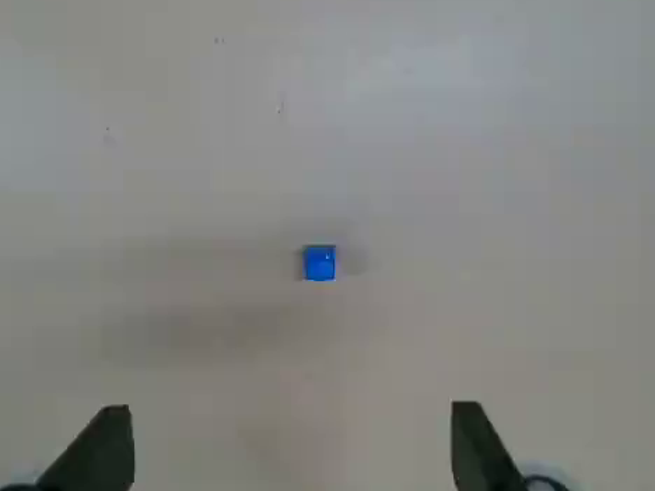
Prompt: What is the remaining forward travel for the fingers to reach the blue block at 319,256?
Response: Estimated 0.426 meters.

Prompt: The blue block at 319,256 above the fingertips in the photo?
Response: Yes.

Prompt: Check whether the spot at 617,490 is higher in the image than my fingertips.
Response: No.

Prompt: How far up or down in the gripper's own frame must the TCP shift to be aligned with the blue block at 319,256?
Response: It's 0.038 meters down.

